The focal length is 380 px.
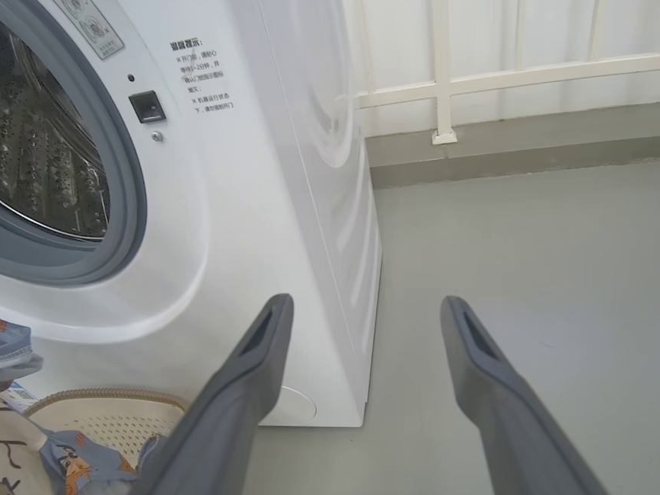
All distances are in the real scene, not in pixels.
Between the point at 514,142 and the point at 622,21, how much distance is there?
35.3 centimetres

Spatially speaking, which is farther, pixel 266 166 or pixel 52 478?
pixel 52 478

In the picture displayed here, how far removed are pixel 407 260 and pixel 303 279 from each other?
0.466 m

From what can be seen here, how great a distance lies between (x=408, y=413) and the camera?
504mm

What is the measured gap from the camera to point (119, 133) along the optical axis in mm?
307

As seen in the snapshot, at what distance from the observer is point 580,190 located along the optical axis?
80.1cm

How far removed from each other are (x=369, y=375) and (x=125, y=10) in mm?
510

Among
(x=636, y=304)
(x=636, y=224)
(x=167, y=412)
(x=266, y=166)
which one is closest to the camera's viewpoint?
(x=266, y=166)

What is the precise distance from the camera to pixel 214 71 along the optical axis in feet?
0.787

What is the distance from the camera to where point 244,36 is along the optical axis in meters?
0.233

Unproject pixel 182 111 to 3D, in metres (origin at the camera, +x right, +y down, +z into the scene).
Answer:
(-0.101, -0.094, 0.261)

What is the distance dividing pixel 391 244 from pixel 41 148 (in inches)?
25.67

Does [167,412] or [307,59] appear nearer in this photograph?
[307,59]

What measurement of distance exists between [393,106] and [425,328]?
68.4 centimetres

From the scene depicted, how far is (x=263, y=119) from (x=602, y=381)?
525 mm

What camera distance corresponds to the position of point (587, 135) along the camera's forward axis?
0.869 metres

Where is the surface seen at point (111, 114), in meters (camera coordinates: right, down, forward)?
(-0.169, -0.104, 0.297)

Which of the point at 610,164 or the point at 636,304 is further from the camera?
the point at 610,164

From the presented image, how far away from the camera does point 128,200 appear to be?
1.121 feet

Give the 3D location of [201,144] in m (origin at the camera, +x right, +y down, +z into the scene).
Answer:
(-0.092, -0.074, 0.273)

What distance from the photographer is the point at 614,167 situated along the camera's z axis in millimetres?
839

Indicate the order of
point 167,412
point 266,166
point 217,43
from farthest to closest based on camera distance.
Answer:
1. point 167,412
2. point 266,166
3. point 217,43

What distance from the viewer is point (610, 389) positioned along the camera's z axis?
453mm
